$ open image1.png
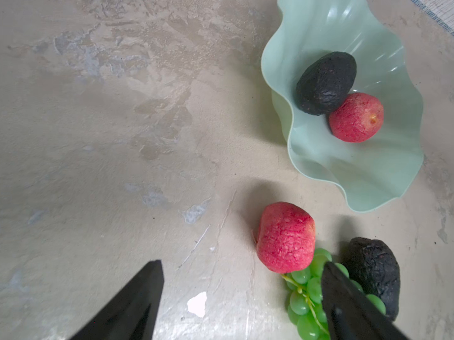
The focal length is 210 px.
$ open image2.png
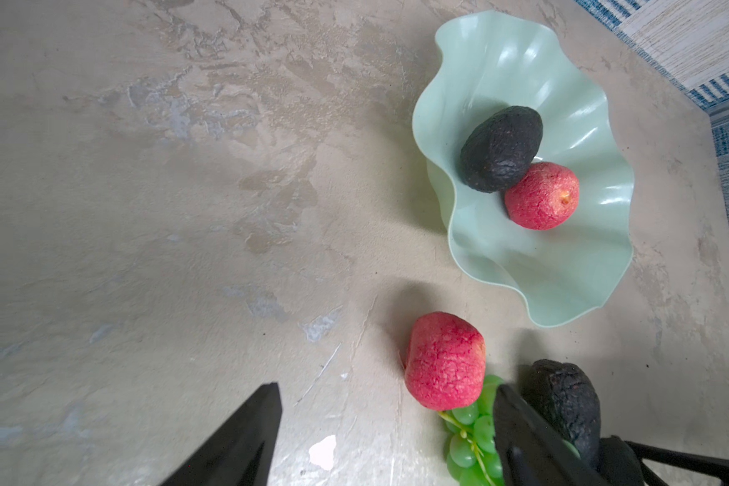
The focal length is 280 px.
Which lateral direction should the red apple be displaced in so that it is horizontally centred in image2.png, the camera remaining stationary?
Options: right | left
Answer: left
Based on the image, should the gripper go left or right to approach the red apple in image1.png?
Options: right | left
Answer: right
